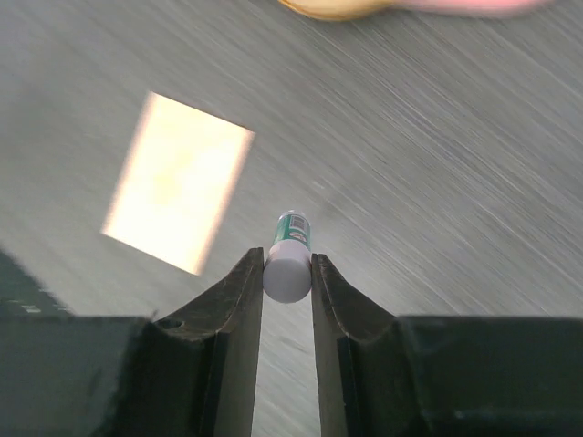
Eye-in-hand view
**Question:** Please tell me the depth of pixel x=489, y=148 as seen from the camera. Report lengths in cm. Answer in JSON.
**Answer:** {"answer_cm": 32.8}

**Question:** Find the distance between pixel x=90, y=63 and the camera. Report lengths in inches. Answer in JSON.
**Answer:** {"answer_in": 14.8}

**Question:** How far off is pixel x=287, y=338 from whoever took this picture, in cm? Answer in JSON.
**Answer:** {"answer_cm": 36.9}

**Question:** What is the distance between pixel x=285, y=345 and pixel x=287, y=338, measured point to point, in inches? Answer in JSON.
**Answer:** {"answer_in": 0.3}

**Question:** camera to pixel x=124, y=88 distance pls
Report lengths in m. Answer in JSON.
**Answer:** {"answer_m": 0.374}

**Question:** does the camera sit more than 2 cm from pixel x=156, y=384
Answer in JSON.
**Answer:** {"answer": true}

